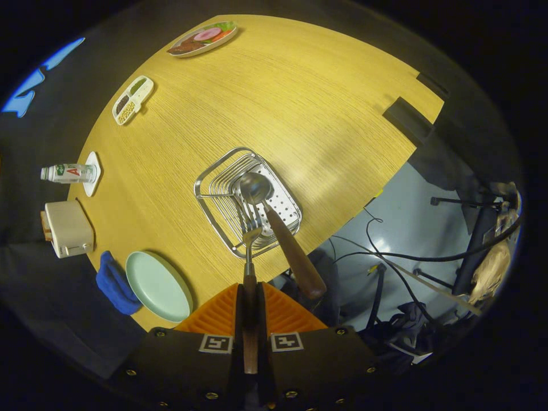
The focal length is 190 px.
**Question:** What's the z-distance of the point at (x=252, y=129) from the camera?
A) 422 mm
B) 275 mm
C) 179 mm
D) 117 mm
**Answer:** B) 275 mm

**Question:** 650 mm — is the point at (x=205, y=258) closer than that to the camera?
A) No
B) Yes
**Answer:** B) Yes

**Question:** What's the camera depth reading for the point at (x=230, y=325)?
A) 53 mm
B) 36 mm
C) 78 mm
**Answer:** C) 78 mm

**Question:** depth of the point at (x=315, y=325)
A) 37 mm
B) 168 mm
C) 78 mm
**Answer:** C) 78 mm

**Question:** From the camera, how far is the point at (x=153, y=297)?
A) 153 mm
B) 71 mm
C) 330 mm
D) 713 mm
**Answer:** C) 330 mm

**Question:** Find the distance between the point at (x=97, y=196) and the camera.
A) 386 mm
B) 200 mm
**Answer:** A) 386 mm

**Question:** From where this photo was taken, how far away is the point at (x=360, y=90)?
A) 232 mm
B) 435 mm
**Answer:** A) 232 mm

